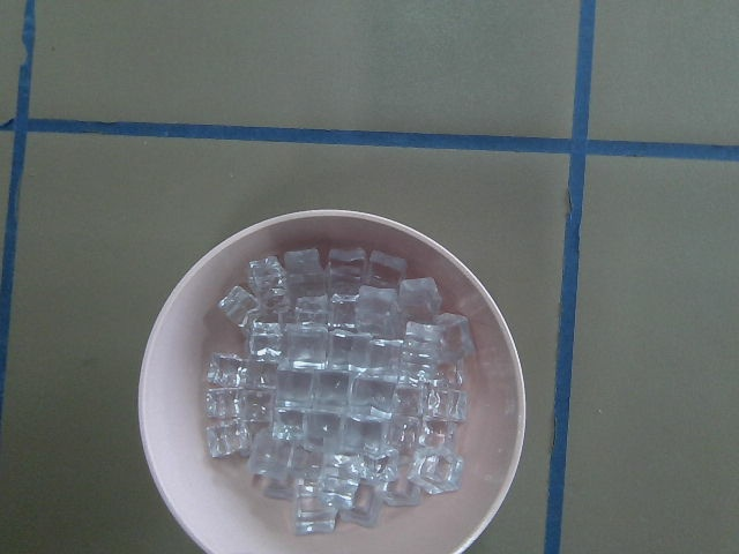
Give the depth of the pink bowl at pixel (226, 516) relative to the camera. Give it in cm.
31.0 cm

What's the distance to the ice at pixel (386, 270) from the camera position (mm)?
329 mm

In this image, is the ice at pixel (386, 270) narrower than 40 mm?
yep

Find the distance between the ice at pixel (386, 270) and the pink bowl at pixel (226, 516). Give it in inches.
6.8 in

